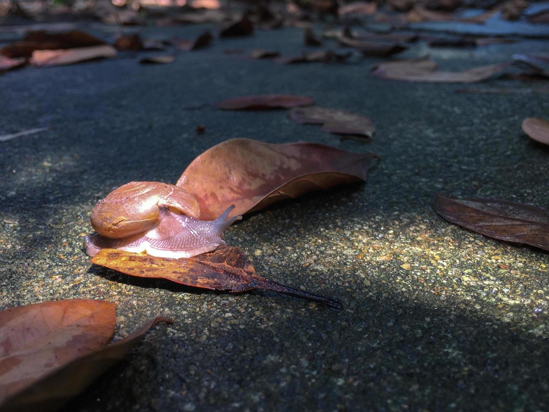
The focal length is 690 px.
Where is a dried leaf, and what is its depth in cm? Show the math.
Position in the image: (201, 270)
Edges: (95, 255), (339, 304)
Size in the image = √((339 - 95)² + (304 - 255)²) = 249 px
Physical size ≈ 6.7 cm
Distance from the camera = focal length × physical size / size in the image = 690 × 6.7 / 249 = 18.6 cm
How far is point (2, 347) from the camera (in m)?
0.161
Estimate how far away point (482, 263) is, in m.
0.189
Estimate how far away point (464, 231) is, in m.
0.204
